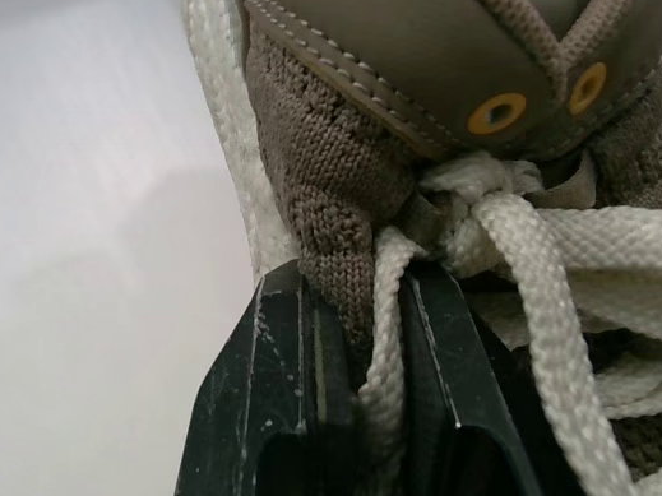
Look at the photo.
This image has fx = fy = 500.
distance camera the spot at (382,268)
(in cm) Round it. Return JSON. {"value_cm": 7}
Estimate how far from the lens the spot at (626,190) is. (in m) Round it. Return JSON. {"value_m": 0.09}
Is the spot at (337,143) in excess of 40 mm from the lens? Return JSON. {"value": true}
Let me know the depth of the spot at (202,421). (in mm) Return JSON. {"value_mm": 60}
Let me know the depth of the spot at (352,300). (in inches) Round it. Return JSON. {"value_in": 3}
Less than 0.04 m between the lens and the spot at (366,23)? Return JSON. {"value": false}
